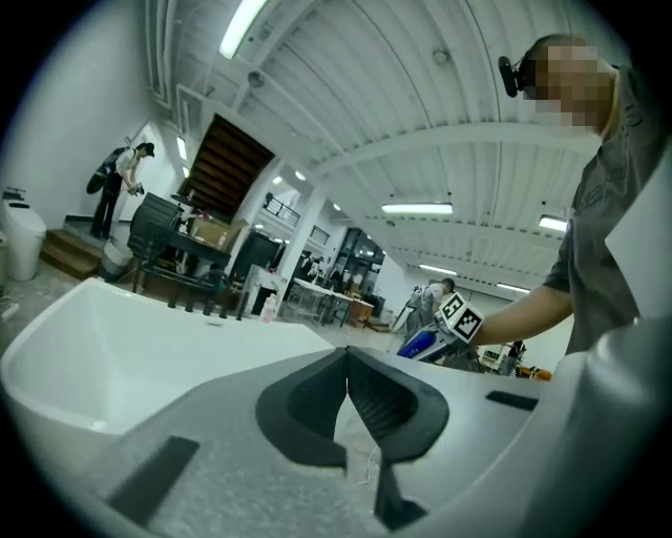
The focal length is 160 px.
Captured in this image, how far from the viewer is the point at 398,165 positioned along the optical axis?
1.978 metres

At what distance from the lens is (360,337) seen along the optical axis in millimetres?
3429

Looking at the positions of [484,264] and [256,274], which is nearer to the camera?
[256,274]

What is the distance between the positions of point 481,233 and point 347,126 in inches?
113.05

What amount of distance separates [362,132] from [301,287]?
2.741 metres

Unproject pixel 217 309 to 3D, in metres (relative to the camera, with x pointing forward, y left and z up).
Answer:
(1.860, 1.689, -0.552)

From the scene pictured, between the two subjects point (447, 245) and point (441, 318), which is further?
point (447, 245)

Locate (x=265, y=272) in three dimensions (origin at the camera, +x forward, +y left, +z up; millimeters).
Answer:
(2030, 1003, -38)

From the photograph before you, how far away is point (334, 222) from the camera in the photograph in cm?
541.0

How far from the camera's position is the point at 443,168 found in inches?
65.42

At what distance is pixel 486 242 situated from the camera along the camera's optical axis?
8.348 feet

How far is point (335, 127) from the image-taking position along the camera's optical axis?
5.571ft

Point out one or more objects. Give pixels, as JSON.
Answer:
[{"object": "white bathtub", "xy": [126, 337]}]

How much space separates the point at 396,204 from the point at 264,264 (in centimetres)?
247.1

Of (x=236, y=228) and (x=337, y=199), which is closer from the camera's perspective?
(x=236, y=228)

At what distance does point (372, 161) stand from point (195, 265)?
3091mm

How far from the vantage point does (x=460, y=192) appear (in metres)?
1.888

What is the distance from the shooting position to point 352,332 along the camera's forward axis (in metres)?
3.589
